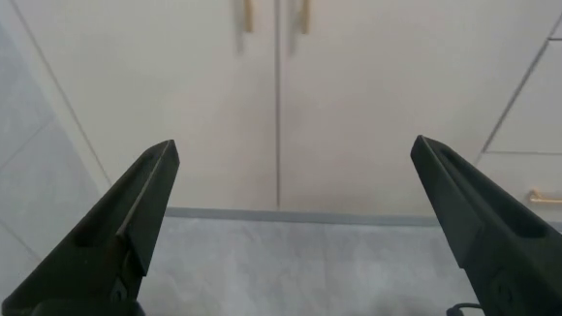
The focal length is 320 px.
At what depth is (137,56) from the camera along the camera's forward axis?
0.470m

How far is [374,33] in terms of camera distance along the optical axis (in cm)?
45.3

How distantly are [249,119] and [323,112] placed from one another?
0.126 m

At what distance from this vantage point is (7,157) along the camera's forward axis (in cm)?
45.3

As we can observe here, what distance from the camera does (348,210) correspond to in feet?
2.368

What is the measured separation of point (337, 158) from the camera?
0.612m

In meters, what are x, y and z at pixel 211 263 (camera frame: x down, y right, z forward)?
(0.246, -0.164, 0.731)

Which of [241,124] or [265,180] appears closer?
[241,124]

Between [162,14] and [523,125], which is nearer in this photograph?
[162,14]

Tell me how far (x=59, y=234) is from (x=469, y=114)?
758 mm

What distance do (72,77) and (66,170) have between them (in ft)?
0.597

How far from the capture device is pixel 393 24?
445mm

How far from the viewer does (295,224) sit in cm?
81.2

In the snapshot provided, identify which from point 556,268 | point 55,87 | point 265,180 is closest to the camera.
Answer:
point 556,268

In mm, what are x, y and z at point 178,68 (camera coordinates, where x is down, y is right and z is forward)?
(-138, -158, 483)

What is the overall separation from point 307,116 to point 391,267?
0.428m

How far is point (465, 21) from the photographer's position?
44.4 cm

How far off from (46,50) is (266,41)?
0.331 metres

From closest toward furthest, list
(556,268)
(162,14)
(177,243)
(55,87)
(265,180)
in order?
1. (556,268)
2. (162,14)
3. (55,87)
4. (265,180)
5. (177,243)

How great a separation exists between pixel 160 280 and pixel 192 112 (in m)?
0.408

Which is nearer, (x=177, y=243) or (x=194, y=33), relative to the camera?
(x=194, y=33)

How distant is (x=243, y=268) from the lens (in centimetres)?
72.5

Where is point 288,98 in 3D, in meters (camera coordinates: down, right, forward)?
(-0.097, 0.010, 0.521)
